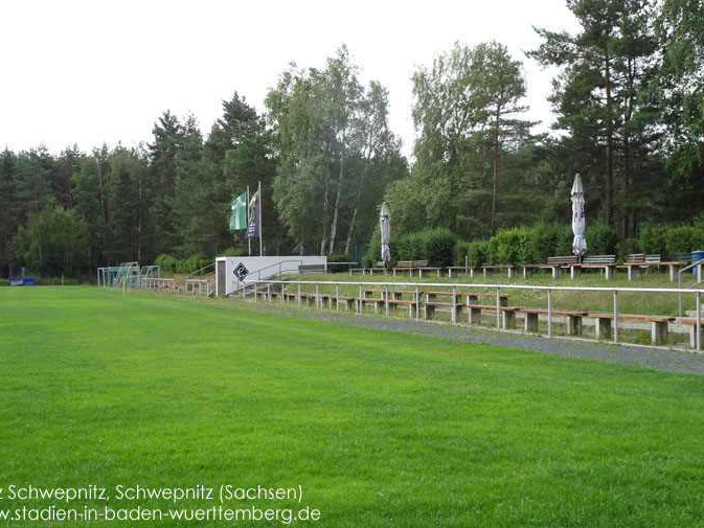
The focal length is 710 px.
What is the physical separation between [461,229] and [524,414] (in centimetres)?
3839

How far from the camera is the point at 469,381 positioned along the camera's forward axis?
7.99 meters

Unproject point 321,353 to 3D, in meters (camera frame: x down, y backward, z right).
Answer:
(1.37, -10.85, -0.46)

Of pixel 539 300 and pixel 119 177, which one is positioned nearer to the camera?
pixel 539 300

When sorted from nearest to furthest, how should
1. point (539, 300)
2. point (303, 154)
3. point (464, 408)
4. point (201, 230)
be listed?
1. point (464, 408)
2. point (539, 300)
3. point (303, 154)
4. point (201, 230)

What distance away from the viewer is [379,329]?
15.7 metres

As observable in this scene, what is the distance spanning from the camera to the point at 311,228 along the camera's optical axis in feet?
169

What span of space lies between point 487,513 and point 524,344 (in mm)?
8869

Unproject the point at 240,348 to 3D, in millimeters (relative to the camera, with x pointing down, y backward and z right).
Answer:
(1382, -11684, -1821)

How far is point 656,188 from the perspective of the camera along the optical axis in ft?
113

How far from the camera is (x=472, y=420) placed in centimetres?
582

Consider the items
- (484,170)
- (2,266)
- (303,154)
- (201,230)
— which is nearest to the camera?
(484,170)

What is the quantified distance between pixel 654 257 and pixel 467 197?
70.3 feet

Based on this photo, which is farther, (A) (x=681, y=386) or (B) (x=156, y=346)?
(B) (x=156, y=346)

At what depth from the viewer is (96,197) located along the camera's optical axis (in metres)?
80.9

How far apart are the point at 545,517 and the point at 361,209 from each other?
50.1 metres

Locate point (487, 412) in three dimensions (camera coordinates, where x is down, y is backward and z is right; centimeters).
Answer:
(129, -615, 119)

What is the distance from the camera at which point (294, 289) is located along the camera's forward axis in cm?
3109

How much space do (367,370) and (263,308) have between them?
16401 millimetres

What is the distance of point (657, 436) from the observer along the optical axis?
5.18 m

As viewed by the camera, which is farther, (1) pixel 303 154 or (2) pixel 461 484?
(1) pixel 303 154

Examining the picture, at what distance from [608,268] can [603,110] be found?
14.7 meters

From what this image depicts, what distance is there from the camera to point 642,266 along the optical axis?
20.0 meters
